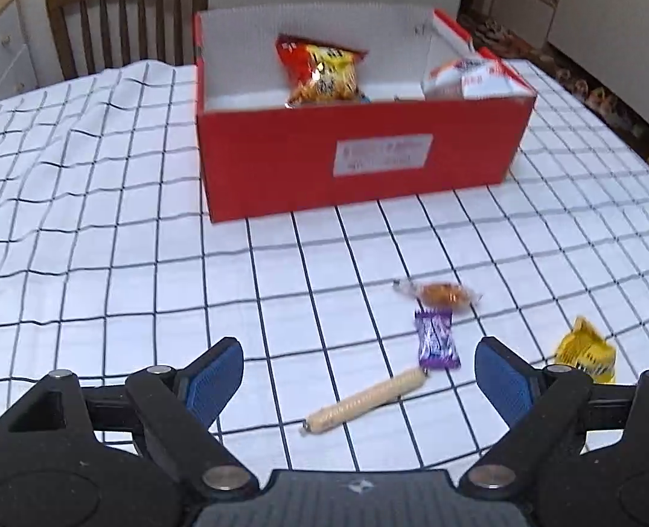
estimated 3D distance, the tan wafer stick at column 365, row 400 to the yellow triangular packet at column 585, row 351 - 15 cm.
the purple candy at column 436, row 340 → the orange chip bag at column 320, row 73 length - 29 cm.
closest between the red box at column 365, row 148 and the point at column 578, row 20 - The red box at column 365, row 148.
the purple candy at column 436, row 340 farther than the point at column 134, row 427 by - 21 cm.
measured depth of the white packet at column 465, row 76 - 33 cm.
